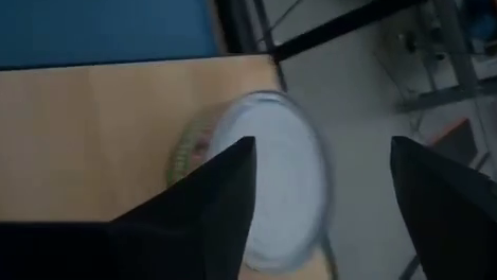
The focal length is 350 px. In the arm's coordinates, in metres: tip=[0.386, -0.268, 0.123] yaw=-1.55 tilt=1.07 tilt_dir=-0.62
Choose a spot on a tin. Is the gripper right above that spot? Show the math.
Tin: pixel (265, 162)
Where the gripper would land: (136, 192)
Error right in the image ≈ 0.023 m
Error up in the image ≈ 0.009 m
Image right, in the arm's axes = (cos(yaw), sin(yaw)) = (cos(-1.55), sin(-1.55)) = (0.021, -1.000)
Image up, in the arm's axes = (-sin(yaw), cos(yaw)) = (1.000, 0.021)
Move = error right × image right + error up × image up = 0.023 × (0.021, -1.000) + 0.009 × (1.000, 0.021) = (0.009, -0.023) m
Target = tip + move = (0.386, -0.268) + (0.009, -0.023) = (0.395, -0.291) m
Distance to move = √(0.009² + (-0.023)²) = 0.025 m
Lined up (within 0.02 m)? 0.025 ≥ 0.02, so no
